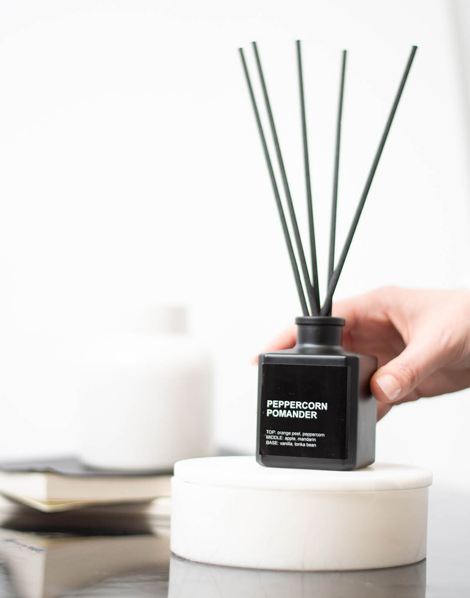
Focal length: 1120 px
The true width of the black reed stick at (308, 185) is three millimetres.
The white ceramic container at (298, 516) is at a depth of six hundred seventy-three millimetres.
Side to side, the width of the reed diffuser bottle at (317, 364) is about seventy-two millimetres.
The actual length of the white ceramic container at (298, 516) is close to one hundred fifty-four millimetres.
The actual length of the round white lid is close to one hundred fifty-seven millimetres.
